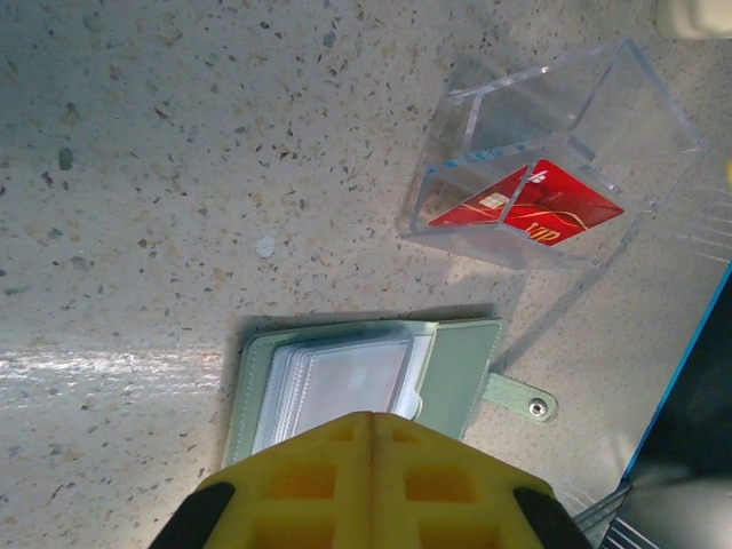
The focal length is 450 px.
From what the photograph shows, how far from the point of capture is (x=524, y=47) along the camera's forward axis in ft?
0.65

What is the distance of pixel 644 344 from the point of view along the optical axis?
47.1 cm

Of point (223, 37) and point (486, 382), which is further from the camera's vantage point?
point (486, 382)

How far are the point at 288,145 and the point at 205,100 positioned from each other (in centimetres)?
3.0

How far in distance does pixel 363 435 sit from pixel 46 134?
105mm

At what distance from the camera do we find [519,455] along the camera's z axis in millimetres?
370

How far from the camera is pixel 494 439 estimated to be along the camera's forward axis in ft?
1.07

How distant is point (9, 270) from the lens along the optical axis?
11.4 centimetres

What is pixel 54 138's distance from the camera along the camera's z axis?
110 mm

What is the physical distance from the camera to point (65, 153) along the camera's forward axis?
0.368ft

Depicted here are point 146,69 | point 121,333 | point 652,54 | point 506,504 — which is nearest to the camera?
point 506,504

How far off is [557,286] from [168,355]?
0.814 feet

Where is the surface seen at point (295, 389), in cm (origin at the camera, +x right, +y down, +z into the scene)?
(-2.7, 4.4, 17.1)

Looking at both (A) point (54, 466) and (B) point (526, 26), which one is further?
(B) point (526, 26)

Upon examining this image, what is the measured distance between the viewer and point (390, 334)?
204mm

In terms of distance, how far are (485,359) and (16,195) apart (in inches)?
8.96

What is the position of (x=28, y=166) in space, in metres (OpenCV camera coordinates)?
(-0.083, -0.026, 0.108)
